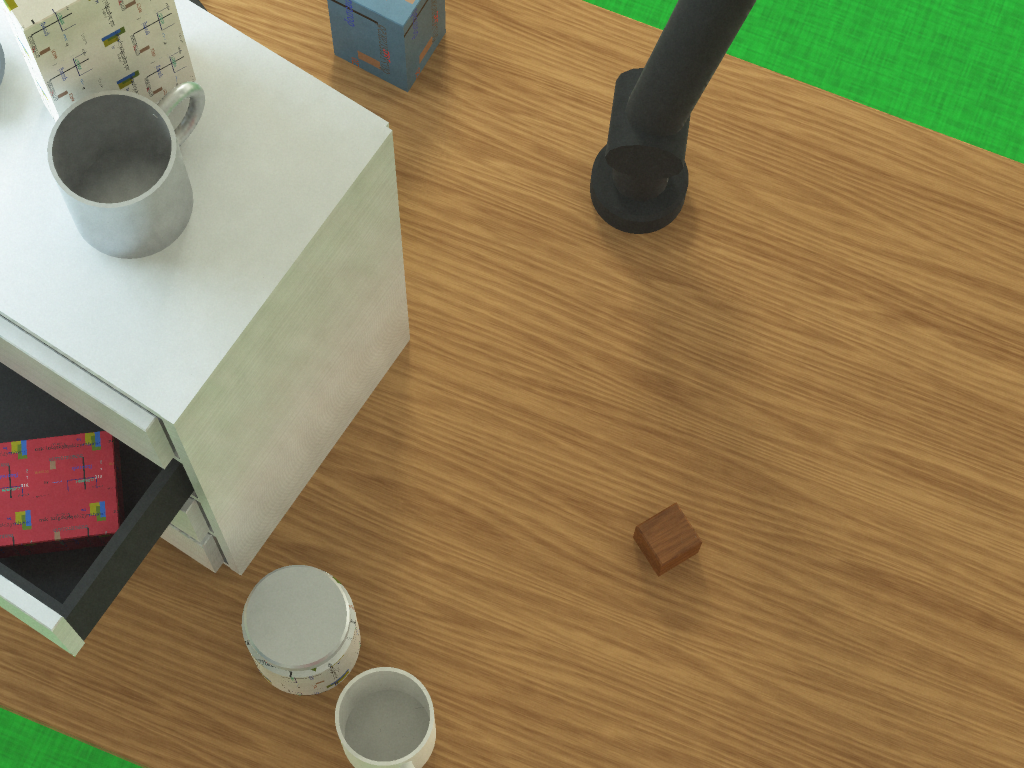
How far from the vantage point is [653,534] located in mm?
1739

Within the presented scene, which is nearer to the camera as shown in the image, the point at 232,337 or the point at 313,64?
the point at 232,337

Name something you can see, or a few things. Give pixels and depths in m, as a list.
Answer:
- cube [667,539]: 1.738 m
- mug [123,166]: 1.420 m

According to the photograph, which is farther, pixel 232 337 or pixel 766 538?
pixel 766 538

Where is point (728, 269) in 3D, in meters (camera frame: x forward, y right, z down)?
(1.854, 0.186, -0.098)

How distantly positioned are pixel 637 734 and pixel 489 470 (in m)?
0.249

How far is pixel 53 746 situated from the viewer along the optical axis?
8.617ft

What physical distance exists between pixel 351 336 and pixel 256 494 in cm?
14.2

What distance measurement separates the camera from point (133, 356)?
4.537ft

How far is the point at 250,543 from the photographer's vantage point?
172.9 centimetres

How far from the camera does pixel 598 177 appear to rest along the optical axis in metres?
1.841

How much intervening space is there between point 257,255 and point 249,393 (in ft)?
0.393

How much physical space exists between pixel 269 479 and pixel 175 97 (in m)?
0.400

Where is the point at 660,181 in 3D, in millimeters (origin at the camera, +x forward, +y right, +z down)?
(1807, 124, -170)

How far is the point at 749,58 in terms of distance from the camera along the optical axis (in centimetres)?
293.5

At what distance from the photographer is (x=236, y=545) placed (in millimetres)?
1692

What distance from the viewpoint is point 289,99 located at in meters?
1.442

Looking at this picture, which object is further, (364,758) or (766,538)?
(766,538)
